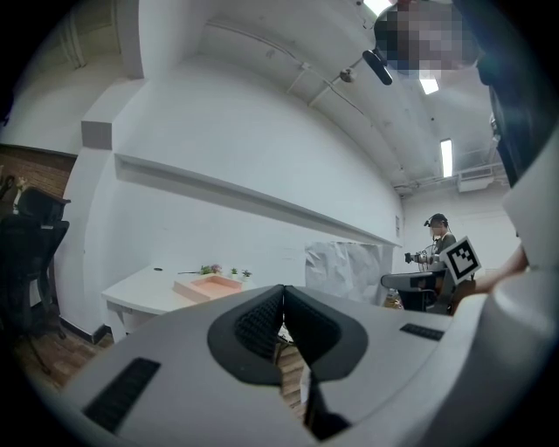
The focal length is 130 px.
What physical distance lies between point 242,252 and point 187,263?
452 millimetres

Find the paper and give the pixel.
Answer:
(345,270)

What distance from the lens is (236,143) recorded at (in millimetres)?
984

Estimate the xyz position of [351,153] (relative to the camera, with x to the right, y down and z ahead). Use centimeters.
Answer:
(120.1, -117.9, 193.9)

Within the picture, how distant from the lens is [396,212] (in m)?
2.993

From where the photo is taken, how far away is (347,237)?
1.845 m

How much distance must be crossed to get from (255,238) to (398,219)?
4.052m

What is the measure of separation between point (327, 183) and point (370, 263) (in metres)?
1.438

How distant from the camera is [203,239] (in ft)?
3.111

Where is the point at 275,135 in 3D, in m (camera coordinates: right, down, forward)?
(-0.055, -0.876, 1.191)

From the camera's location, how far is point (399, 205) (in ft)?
10.616

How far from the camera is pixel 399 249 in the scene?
9.907ft

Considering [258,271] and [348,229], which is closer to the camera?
[258,271]

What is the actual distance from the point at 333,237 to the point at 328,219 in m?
0.286

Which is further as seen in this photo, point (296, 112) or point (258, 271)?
point (296, 112)

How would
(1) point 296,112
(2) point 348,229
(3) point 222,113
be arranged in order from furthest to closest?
(2) point 348,229 > (1) point 296,112 > (3) point 222,113

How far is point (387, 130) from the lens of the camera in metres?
1.688

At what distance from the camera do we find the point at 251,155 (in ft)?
3.439
